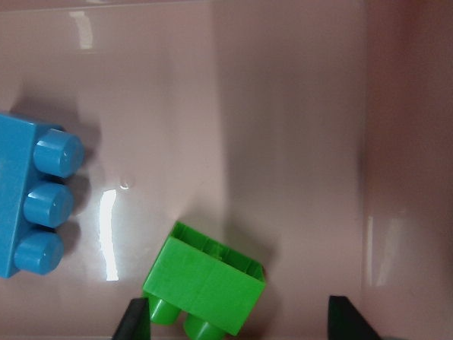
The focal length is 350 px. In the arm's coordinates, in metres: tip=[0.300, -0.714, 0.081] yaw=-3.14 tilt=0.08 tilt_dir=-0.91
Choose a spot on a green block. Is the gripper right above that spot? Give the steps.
Green block: pixel (198, 277)
Spot straight below the gripper: (236, 278)
Error right in the picture ≈ -0.022 m
Error up in the picture ≈ 0.001 m
Picture right, in the arm's axes = (cos(yaw), sin(yaw)) = (cos(-3.14), sin(-3.14)) = (-1.000, -0.002)
Picture up, in the arm's axes = (-sin(yaw), cos(yaw)) = (0.002, -1.000)
Move = error right * picture right + error up * picture up = -0.022 * (-1.000, -0.002) + 0.001 * (0.002, -1.000) = (0.022, -0.001) m
Goal = tip + move = (0.300, -0.714) + (0.022, -0.001) = (0.322, -0.715) m
Distance to move = sqrt(0.022^2 + (-0.001)^2) = 0.022 m
Lined up (within 0.02 m)? 0.022 >= 0.02, so no
